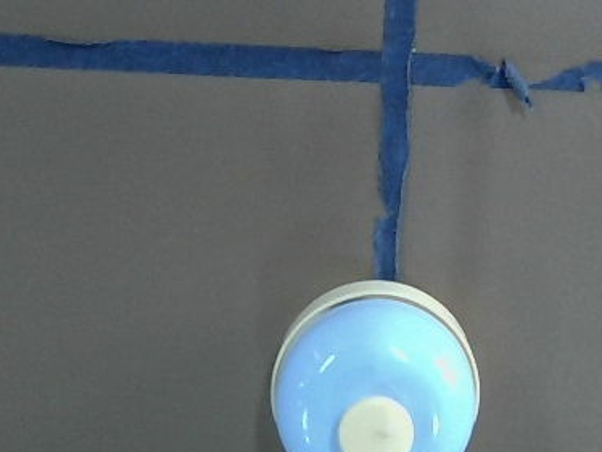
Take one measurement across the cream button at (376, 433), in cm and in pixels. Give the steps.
Real span ~ 2.0 cm
Endpoints: (338, 433), (412, 433)
Apparent span = 412 - 338 = 74 px
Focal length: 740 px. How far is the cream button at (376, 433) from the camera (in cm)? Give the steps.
Depth = focal length * real span / apparent span = 740 * 2.0 / 74 = 20.0 cm
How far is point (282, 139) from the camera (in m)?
0.23
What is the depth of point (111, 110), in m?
0.23
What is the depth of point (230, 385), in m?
0.24
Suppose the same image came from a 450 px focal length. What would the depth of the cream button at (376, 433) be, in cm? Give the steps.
Depth = focal length * real span / apparent span = 450 * 2.0 / 74 = 12.2 cm
